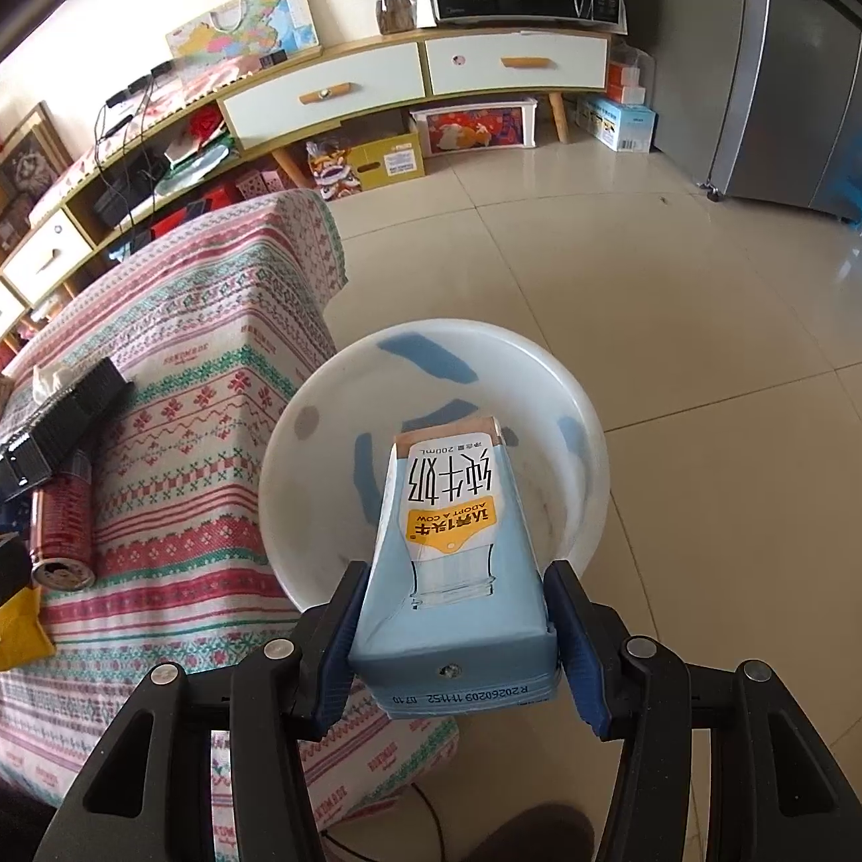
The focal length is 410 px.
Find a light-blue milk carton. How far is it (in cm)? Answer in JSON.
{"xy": [456, 632], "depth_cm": 8.4}
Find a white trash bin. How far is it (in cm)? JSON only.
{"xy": [423, 372], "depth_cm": 26.0}
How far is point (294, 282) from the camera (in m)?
0.322
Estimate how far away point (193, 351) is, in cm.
24.1
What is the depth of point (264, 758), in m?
0.045
